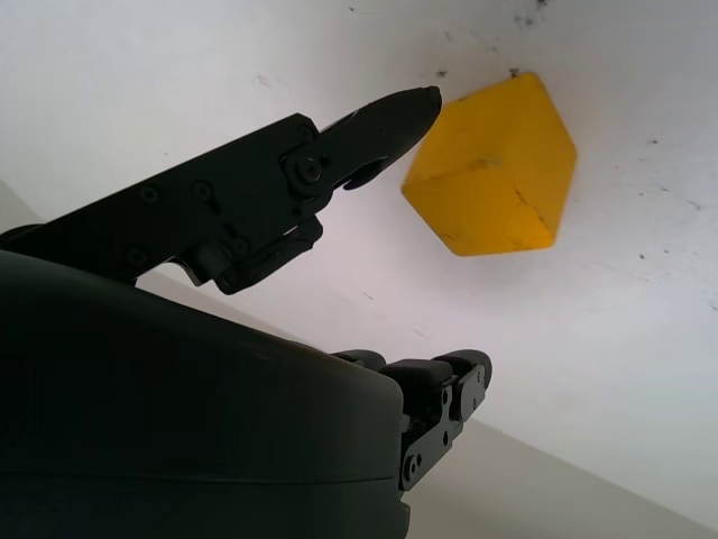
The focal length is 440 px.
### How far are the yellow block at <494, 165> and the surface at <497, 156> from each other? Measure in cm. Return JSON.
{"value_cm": 0.3}

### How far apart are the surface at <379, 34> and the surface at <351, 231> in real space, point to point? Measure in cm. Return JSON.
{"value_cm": 16.8}

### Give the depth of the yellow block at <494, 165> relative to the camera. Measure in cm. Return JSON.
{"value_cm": 14.7}

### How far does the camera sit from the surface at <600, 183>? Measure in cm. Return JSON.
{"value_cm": 19.6}

